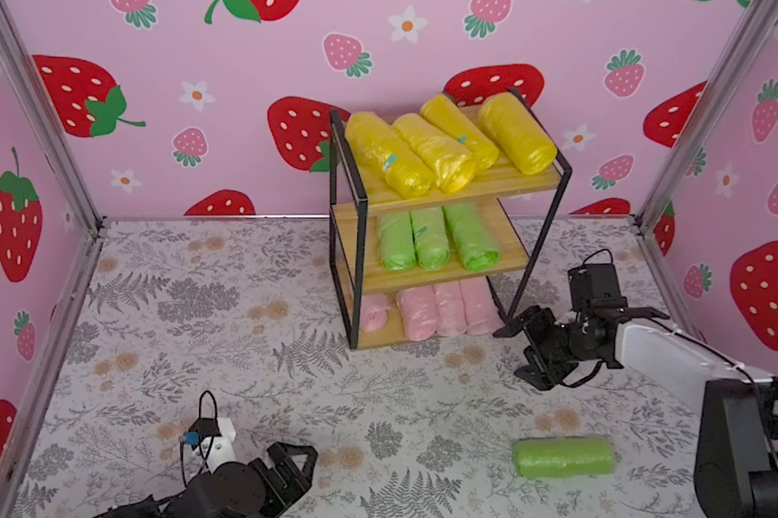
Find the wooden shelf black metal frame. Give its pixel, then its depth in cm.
(440, 266), 91.4 cm
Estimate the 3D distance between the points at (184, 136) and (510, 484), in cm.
84.1
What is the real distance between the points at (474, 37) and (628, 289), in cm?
55.9
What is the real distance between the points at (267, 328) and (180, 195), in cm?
36.4
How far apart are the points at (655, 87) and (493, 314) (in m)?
0.501
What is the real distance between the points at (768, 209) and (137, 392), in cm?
106.0
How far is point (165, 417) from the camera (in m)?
0.953
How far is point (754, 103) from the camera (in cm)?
95.6
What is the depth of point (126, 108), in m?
1.068
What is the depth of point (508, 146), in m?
0.817
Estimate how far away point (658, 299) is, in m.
1.106
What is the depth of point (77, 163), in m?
1.146
